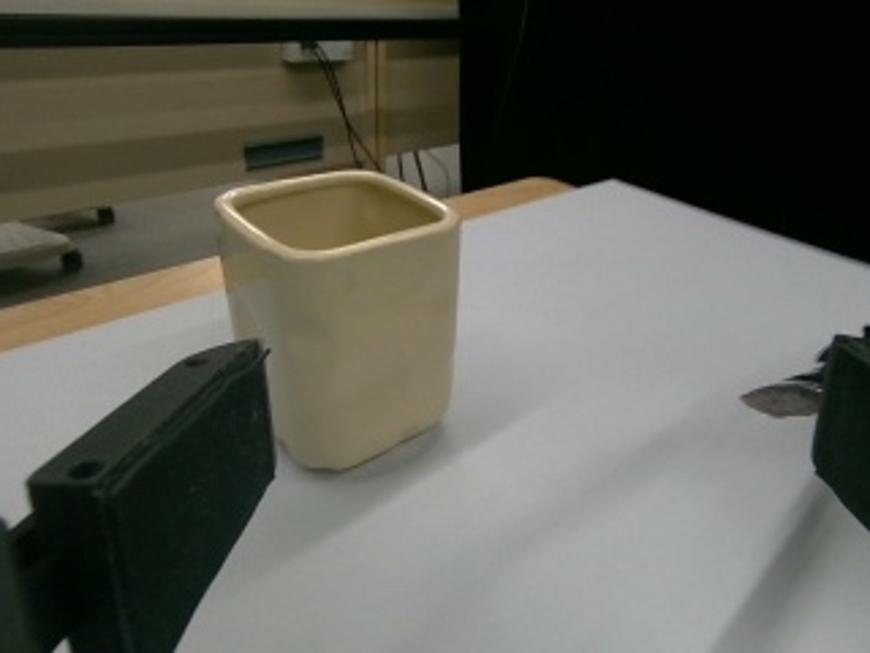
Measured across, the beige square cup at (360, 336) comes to 0.094 meters.
